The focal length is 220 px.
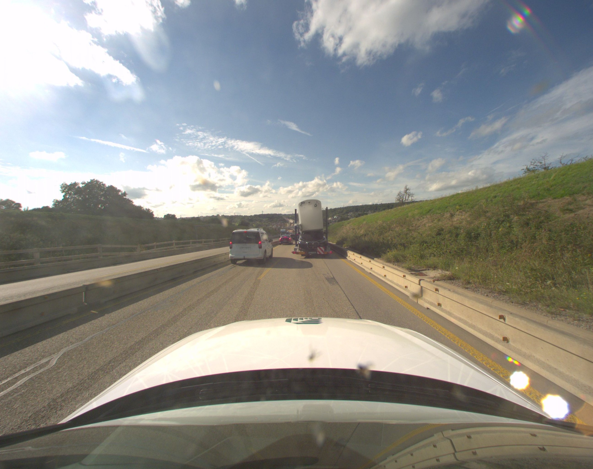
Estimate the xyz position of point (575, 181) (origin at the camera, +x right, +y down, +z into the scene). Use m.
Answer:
(16.10, -2.96, 12.99)

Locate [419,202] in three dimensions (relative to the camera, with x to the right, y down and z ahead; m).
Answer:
(18.45, -4.75, 34.38)

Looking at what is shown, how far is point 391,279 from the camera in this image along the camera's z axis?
6526mm

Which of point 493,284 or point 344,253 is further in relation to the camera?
point 344,253

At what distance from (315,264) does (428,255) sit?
4.95 meters

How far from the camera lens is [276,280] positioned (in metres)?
7.34

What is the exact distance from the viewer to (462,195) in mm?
24370

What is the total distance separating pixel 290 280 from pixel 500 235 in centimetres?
901

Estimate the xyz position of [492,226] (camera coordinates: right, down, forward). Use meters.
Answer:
(9.66, -0.33, 11.17)

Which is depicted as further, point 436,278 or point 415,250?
point 415,250

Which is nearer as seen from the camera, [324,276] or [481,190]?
[324,276]

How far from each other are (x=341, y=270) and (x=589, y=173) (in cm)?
1625

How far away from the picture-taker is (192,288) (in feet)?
21.2

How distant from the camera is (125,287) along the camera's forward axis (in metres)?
5.80

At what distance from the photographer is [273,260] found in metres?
13.0

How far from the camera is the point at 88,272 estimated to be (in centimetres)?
1000

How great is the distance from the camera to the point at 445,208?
23627 mm

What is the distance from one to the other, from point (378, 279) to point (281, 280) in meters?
3.17

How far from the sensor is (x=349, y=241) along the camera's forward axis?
23.7m

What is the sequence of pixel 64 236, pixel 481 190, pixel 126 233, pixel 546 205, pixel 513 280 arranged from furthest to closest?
pixel 126 233 > pixel 64 236 > pixel 481 190 > pixel 546 205 > pixel 513 280

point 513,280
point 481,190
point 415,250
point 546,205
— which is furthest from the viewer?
point 481,190

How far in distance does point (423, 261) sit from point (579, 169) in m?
14.4

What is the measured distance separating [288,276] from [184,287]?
132 inches
